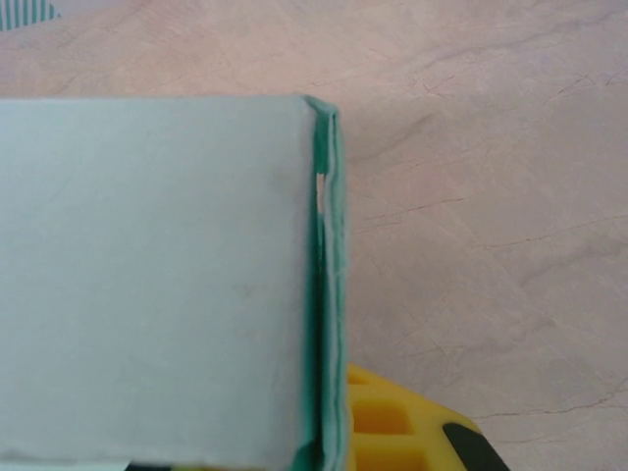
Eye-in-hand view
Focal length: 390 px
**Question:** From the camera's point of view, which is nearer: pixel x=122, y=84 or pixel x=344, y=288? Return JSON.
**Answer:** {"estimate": "pixel x=344, y=288"}

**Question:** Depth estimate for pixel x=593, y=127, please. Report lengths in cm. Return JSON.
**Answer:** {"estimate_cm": 23.3}

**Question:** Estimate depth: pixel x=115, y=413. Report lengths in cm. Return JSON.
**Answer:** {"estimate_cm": 3.9}

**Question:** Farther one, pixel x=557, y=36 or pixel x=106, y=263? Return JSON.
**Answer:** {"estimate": "pixel x=557, y=36"}

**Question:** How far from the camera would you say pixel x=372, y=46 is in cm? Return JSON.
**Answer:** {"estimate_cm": 30.8}

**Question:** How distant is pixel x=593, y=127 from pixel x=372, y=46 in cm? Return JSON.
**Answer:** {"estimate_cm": 16.8}

